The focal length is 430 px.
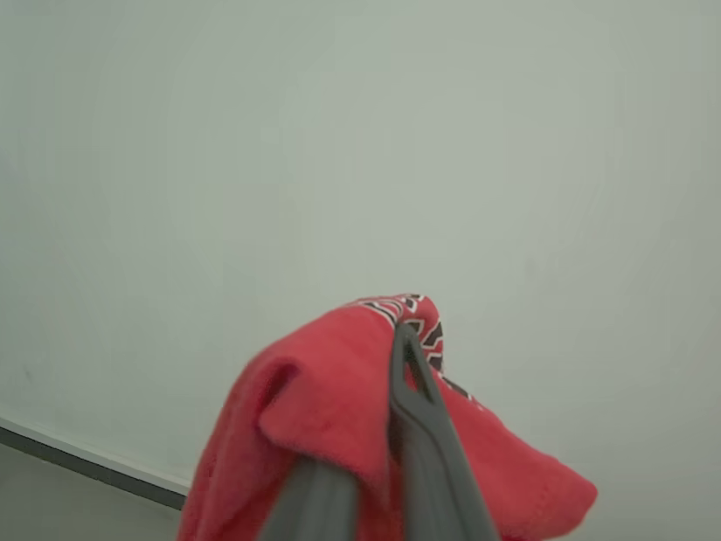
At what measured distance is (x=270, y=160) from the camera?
68.4 cm

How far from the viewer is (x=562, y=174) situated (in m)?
0.569

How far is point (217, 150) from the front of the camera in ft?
2.320

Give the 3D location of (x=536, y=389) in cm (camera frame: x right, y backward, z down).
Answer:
(26.2, -60.6, 17.8)

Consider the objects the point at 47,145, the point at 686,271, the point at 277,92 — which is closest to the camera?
the point at 686,271

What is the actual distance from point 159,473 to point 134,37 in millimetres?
777

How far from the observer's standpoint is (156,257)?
2.496 feet

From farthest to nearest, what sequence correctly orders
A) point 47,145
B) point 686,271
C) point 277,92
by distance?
point 47,145 > point 277,92 > point 686,271

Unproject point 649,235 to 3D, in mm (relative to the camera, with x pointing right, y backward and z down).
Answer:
(387, -544, -48)

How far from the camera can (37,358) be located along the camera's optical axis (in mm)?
868

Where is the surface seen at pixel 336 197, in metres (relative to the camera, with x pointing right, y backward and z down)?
(-0.038, -0.661, -0.111)

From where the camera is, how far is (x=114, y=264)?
0.788 m

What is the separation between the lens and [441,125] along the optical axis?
0.608m

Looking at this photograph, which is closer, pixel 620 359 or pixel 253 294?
pixel 620 359

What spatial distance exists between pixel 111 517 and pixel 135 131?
0.702 meters

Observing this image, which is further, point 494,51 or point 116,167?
point 116,167

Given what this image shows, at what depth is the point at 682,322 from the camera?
54.2cm

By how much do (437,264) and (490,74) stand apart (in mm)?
266

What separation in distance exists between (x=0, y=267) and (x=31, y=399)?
0.907ft

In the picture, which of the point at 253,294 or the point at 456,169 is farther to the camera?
the point at 253,294

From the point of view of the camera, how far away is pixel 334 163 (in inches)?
25.84

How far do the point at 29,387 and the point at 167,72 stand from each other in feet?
2.276

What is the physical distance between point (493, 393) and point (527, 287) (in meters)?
0.172
